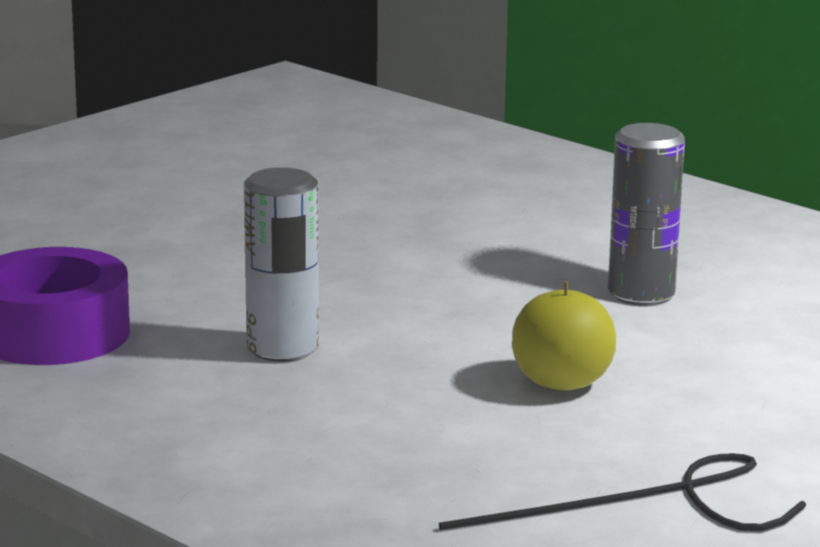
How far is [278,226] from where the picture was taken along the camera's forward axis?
1.571 metres

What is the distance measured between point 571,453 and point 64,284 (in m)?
0.436

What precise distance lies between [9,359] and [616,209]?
1.550 feet

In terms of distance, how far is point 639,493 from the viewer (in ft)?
4.656

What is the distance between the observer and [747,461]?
1.468 meters

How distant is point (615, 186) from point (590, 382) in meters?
0.205

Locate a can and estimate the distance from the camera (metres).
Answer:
(646, 213), 1.691 metres

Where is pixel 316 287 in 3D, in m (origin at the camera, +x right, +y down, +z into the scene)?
(-0.068, 0.010, 1.609)

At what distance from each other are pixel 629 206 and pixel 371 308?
21.3 cm

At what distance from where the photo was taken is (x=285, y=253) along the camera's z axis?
1579 mm

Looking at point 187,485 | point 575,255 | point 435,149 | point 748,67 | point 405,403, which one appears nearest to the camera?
point 187,485

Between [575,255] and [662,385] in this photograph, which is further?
[575,255]

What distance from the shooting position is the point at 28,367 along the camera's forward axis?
1.601 meters

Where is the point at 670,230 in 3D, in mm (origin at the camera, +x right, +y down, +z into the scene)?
(200, -33, 1702)

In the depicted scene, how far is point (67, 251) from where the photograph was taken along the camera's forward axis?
1.683 metres

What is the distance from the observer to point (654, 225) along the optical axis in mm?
1695

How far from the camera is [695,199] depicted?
1.952 m

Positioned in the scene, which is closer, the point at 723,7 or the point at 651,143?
the point at 651,143
